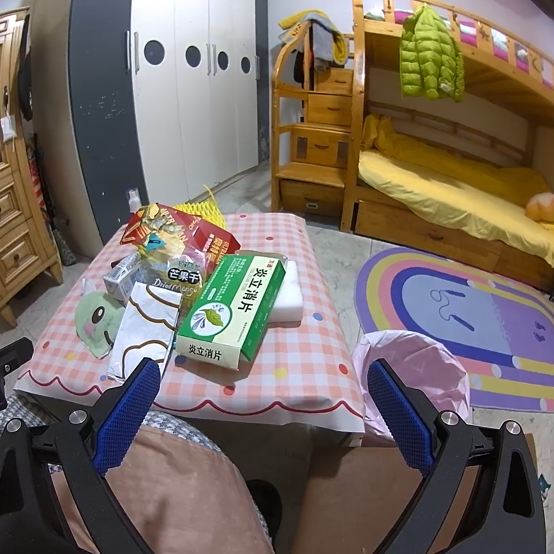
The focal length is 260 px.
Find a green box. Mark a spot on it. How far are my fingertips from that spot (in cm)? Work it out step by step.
Where the fingertips would meet: pixel (265, 362), depth: about 12.9 cm
Green box: pixel (231, 313), depth: about 28.2 cm
Forward = object depth - fingertip depth = 28.2 - 12.9 = 15.3 cm
Right of the fingertips: about -3.5 cm
Down from the fingertips: about -1.1 cm
Total distance = sqrt(forward^2 + right^2 + down^2) = sqrt(15.3^2 + (-3.5)^2 + (-1.1)^2) = 15.7 cm
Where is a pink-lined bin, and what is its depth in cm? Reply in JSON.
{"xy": [414, 361], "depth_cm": 51.5}
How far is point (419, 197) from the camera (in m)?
1.101
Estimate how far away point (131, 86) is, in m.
0.916
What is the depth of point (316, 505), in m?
0.244
